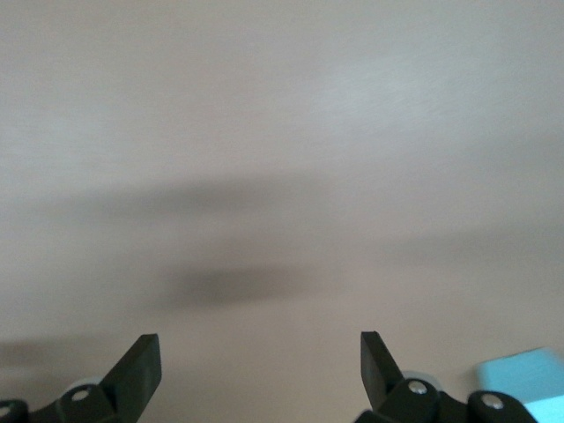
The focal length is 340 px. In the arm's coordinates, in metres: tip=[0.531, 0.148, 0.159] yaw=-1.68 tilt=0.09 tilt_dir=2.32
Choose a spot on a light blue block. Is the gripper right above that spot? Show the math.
Light blue block: pixel (520, 370)
Spot straight below the gripper: (280, 245)
Gap right in the picture ≈ 0.230 m
Gap up in the picture ≈ -0.121 m
Picture right, in the arm's axes = (cos(yaw), sin(yaw)) = (cos(-1.68), sin(-1.68)) = (-0.109, -0.994)
Picture up, in the arm's axes = (-sin(yaw), cos(yaw)) = (0.994, -0.109)
Move = gap right × picture right + gap up × picture up = 0.230 × (-0.109, -0.994) + (-0.121) × (0.994, -0.109) = (-0.145, -0.215) m
New position = tip + move = (0.531, 0.148) + (-0.145, -0.215) = (0.386, -0.067) m
Distance to move = √((-0.145)² + (-0.215)²) = 0.259 m
Lined up (within 0.02 m)? 0.259 ≥ 0.02, so no
